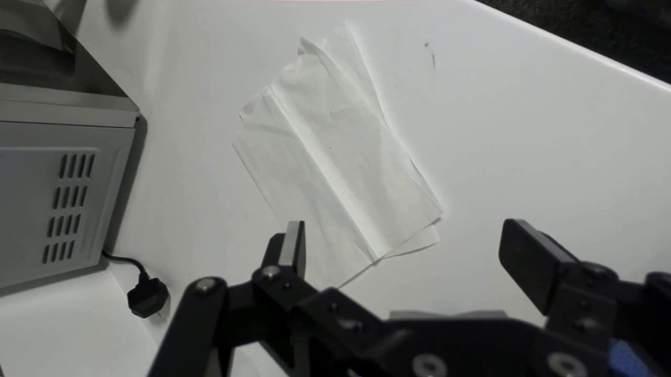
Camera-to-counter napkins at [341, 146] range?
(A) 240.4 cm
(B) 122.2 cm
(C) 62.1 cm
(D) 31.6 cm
(D)
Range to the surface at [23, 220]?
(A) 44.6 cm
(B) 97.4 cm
(A)
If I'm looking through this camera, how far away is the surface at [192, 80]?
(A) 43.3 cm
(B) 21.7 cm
(A)
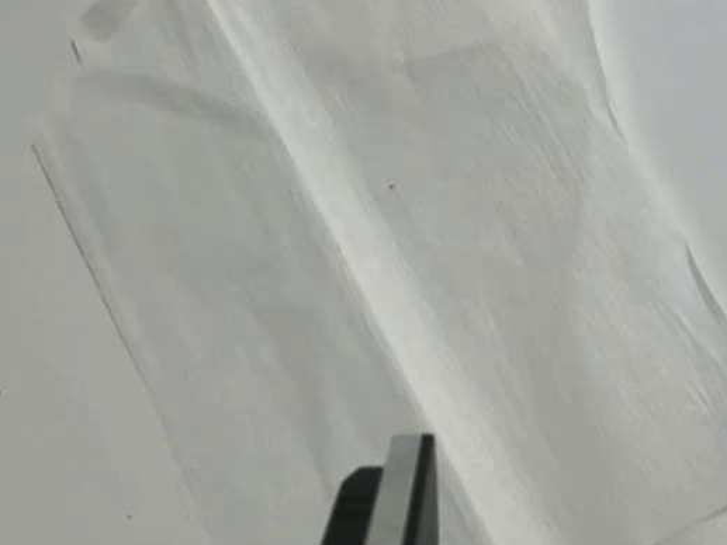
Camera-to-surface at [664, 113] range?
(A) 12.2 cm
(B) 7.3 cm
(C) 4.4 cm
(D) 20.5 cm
(D)
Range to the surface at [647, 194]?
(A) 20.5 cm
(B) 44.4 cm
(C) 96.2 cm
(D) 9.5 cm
(A)
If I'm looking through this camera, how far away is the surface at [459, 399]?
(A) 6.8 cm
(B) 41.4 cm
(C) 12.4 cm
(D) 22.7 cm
(D)
